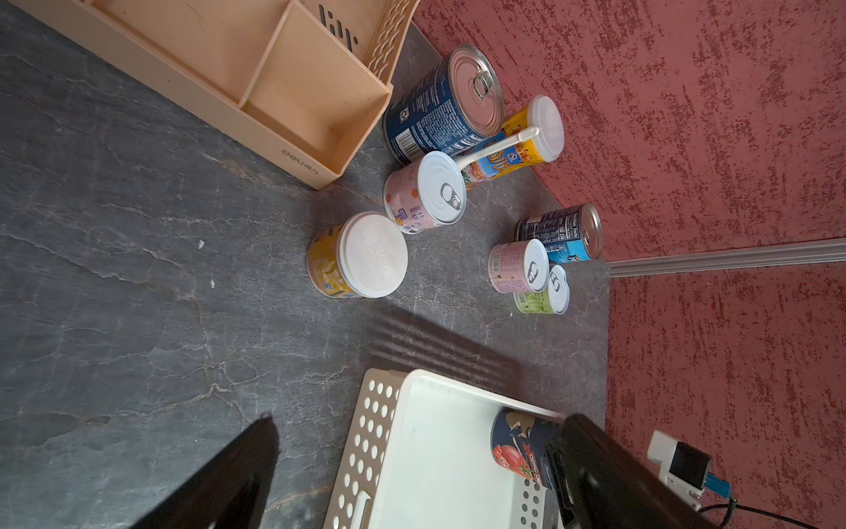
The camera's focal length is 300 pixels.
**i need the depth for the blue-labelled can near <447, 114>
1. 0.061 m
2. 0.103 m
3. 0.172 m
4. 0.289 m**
4

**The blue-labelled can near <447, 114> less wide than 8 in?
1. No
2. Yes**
2

